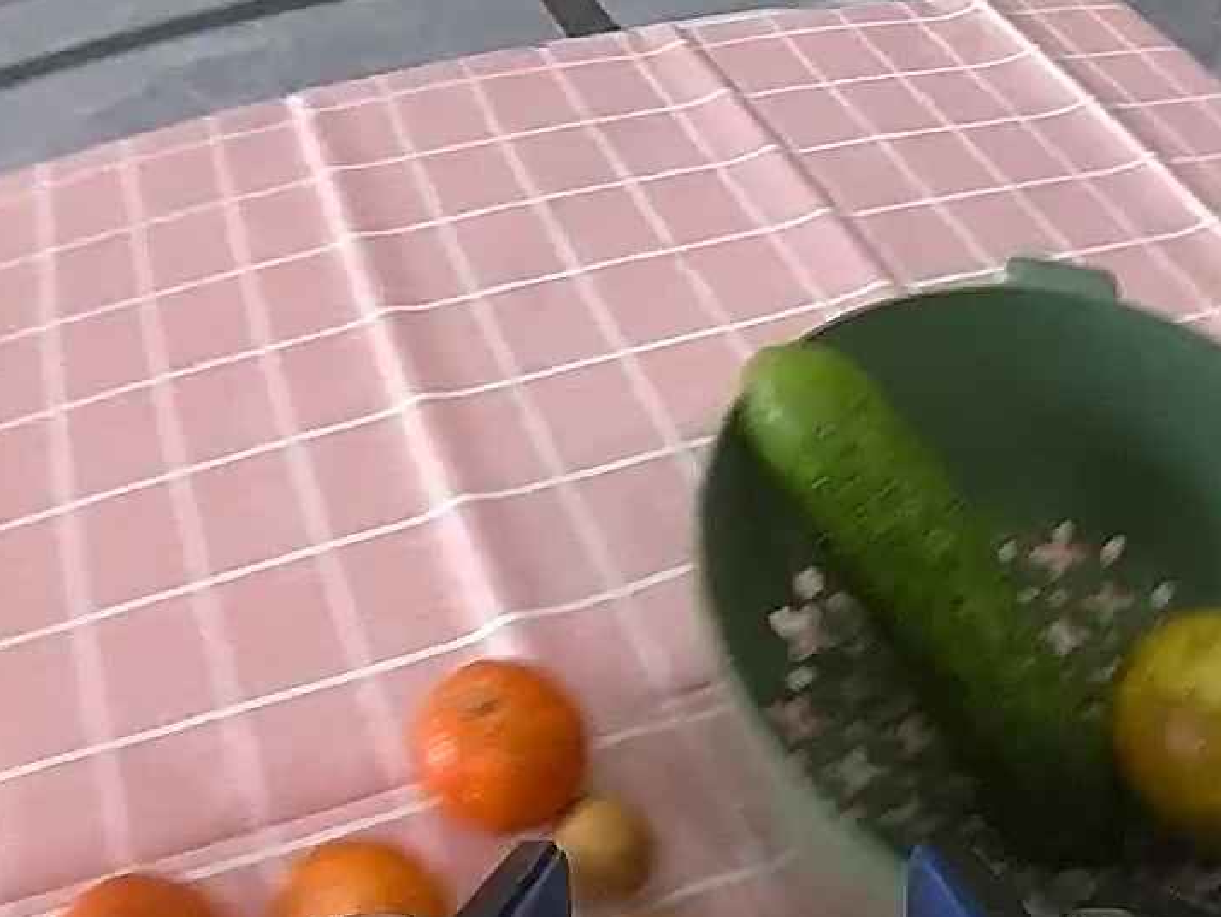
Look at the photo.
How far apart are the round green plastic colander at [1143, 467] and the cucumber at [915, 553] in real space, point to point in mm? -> 112
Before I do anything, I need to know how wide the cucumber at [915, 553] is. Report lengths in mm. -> 33
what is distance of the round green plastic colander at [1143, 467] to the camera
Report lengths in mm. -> 369
